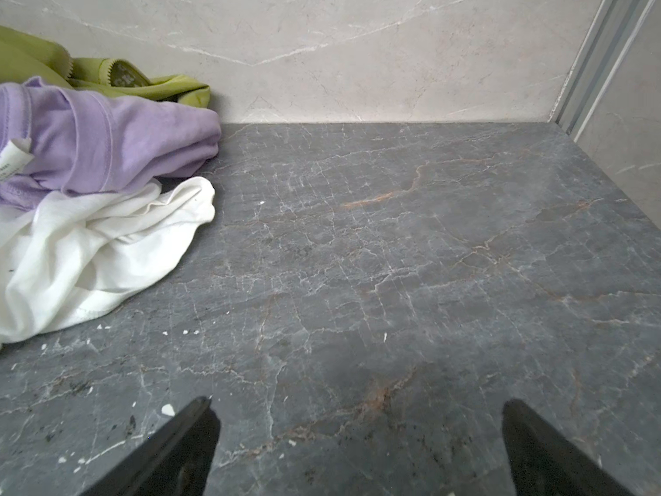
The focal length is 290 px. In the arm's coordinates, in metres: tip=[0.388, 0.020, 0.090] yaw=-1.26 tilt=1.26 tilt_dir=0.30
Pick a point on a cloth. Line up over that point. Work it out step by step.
Cloth: at (105, 142)
Where the gripper would land: (355, 467)
Error right in the picture ≈ -0.191 m
Error up in the picture ≈ 0.181 m
Picture right, in the arm's axes = (cos(yaw), sin(yaw)) = (cos(-1.26), sin(-1.26)) = (0.306, -0.952)
Picture up, in the arm's axes = (-sin(yaw), cos(yaw)) = (0.952, 0.306)
Move = error right · picture right + error up · picture up = -0.191 · (0.306, -0.952) + 0.181 · (0.952, 0.306) = (0.114, 0.237) m
Target = tip + move = (0.388, 0.020) + (0.114, 0.237) = (0.502, 0.257) m
Length of the move = √(0.114² + 0.237²) = 0.263 m
Lined up before the move (within 0.02 m)? 0.263 ≥ 0.02, so no
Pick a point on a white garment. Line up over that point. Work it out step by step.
White garment: at (56, 262)
Where the gripper would land: (355, 467)
Error right in the picture ≈ -0.198 m
Error up in the picture ≈ 0.100 m
Picture right, in the arm's axes = (cos(yaw), sin(yaw)) = (cos(-1.26), sin(-1.26)) = (0.306, -0.952)
Picture up, in the arm's axes = (-sin(yaw), cos(yaw)) = (0.952, 0.306)
Move = error right · picture right + error up · picture up = -0.198 · (0.306, -0.952) + 0.100 · (0.952, 0.306) = (0.035, 0.219) m
Target = tip + move = (0.388, 0.020) + (0.035, 0.219) = (0.423, 0.239) m
Length of the move = √(0.035² + 0.219²) = 0.222 m
Lined up before the move (within 0.02 m)? 0.222 ≥ 0.02, so no
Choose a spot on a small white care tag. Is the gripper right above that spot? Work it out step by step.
Small white care tag: at (15, 156)
Where the gripper would land: (355, 467)
Error right in the picture ≈ -0.215 m
Error up in the picture ≈ 0.138 m
Picture right, in the arm's axes = (cos(yaw), sin(yaw)) = (cos(-1.26), sin(-1.26)) = (0.306, -0.952)
Picture up, in the arm's axes = (-sin(yaw), cos(yaw)) = (0.952, 0.306)
Move = error right · picture right + error up · picture up = -0.215 · (0.306, -0.952) + 0.138 · (0.952, 0.306) = (0.066, 0.247) m
Target = tip + move = (0.388, 0.020) + (0.066, 0.247) = (0.454, 0.267) m
Length of the move = √(0.066² + 0.247²) = 0.256 m
Lined up (within 0.02 m)? 0.256 ≥ 0.02, so no
